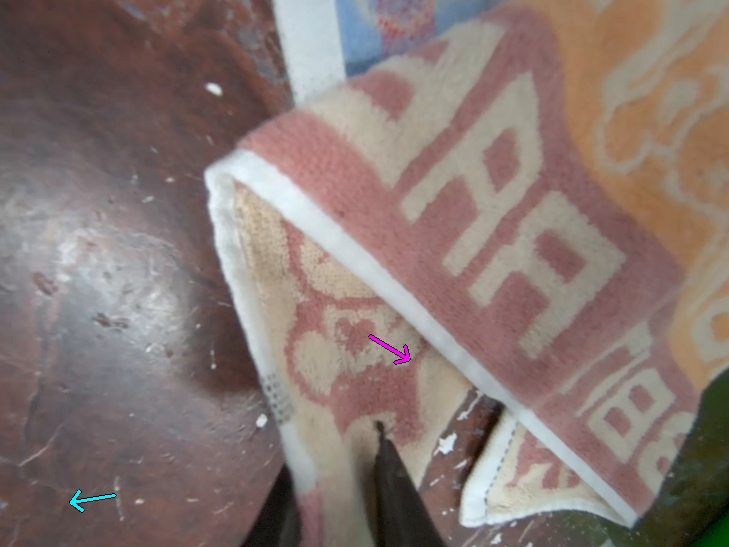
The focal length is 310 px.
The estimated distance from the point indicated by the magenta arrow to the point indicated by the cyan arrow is 11.9 cm.
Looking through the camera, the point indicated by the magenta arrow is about 10.6 cm away.
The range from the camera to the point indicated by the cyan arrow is 9.4 cm.
